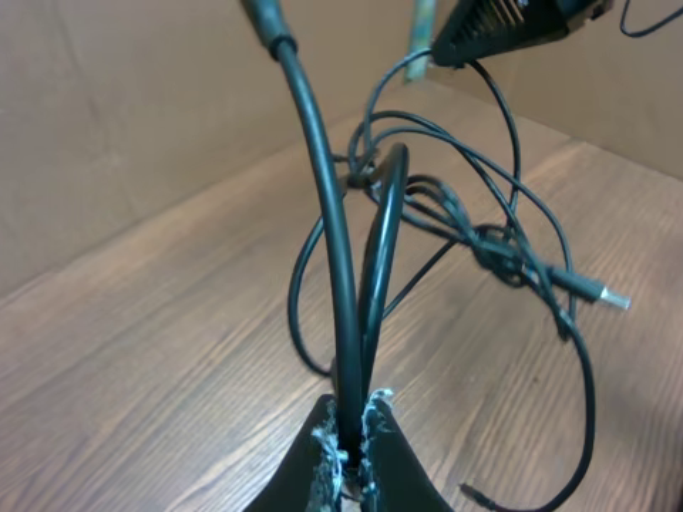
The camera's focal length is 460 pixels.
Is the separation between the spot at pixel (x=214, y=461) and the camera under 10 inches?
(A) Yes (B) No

B

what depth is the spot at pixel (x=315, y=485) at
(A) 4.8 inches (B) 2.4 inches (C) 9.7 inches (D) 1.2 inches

B

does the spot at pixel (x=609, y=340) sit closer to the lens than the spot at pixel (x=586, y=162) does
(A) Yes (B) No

A

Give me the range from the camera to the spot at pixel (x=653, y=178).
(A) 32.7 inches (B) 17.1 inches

A

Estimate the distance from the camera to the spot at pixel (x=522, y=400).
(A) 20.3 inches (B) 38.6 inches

A

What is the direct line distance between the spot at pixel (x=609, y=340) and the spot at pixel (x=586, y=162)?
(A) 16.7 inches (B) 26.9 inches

A

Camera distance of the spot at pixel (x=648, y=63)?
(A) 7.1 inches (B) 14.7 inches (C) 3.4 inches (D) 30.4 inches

D

